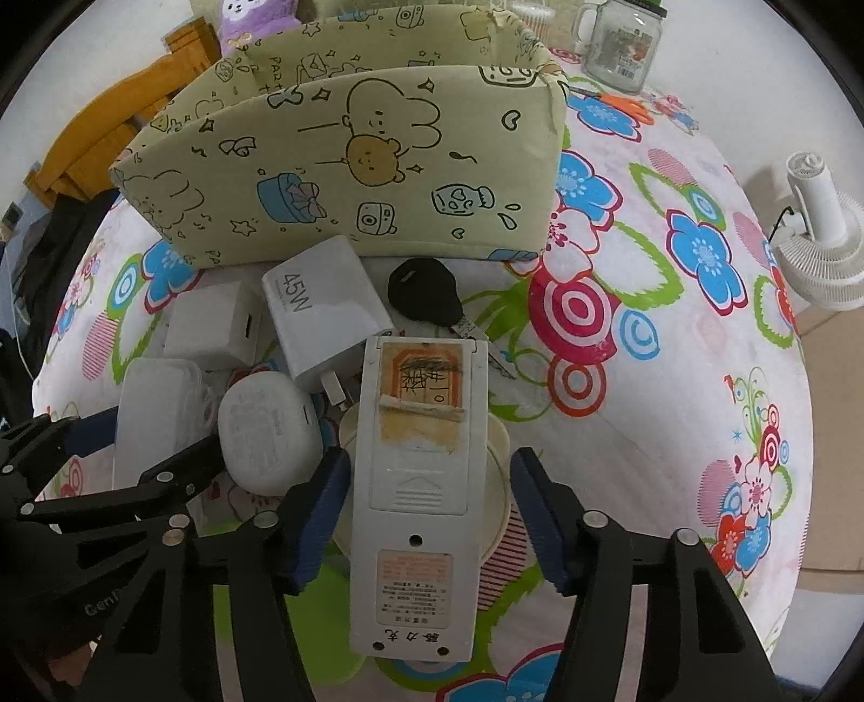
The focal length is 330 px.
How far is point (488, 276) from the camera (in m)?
0.16
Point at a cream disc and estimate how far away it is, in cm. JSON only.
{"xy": [499, 486], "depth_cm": 12.1}
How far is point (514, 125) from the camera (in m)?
0.08
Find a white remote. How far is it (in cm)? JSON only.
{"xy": [416, 486], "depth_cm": 10.2}
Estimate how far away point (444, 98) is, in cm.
7.2
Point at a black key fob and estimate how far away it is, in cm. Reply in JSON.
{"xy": [424, 291], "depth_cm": 15.2}
